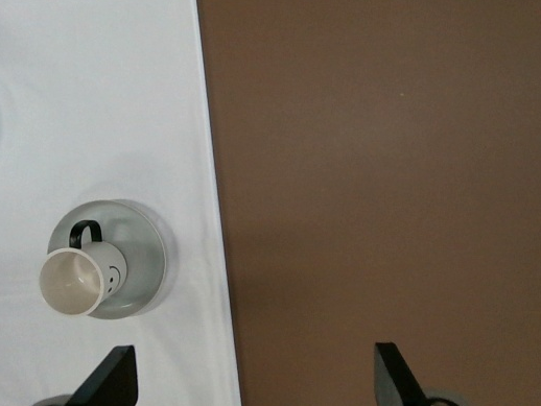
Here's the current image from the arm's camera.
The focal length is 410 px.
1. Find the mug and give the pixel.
(76, 278)
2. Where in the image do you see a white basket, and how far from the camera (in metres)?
Not in view.
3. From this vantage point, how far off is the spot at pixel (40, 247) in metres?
0.641 metres.
